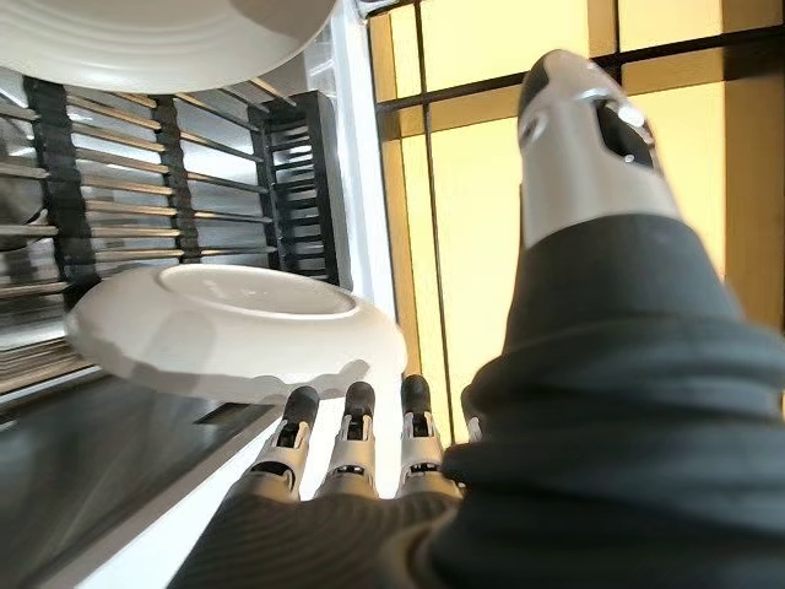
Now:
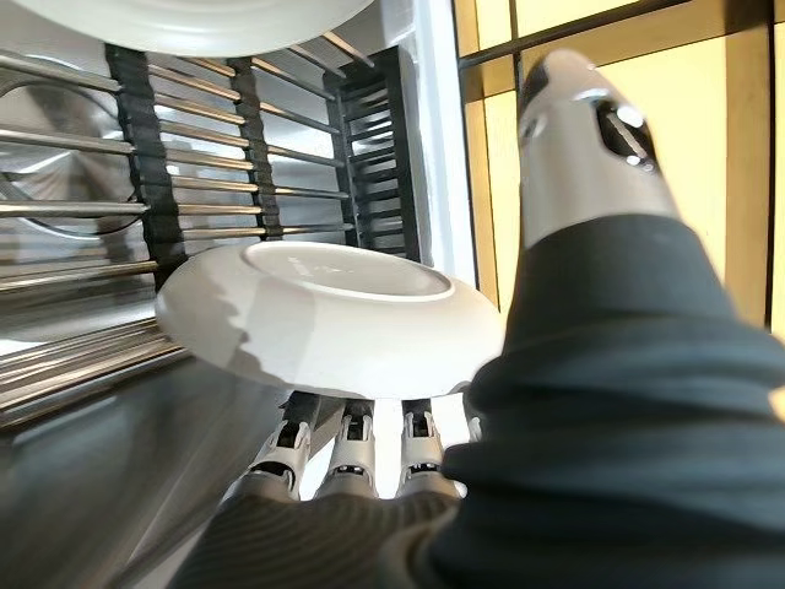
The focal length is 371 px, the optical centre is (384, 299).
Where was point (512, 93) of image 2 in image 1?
[423, 136]
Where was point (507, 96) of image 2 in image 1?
[418, 139]
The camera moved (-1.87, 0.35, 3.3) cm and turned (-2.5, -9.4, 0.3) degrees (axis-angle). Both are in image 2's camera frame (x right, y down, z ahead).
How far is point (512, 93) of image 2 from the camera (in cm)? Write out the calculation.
Match in image 1: (423, 136)
Lens distortion: small
Corrected for the turn = (423, 136) rotated by (2.5, 9.4, -0.3) degrees = (487, 110)
Disparity in x = 487 - 512 = -25 px
Pixels from centre = 487 - 384 = 103 px
Depth = (focal length × move right - pixels from centre × move ahead) / disparity = (371 × (-1.87) - 103 × 3.3) / (-25) = (-693.77 - 339.9) / (-25) = -1033.67 / (-25) = 41.3 cm
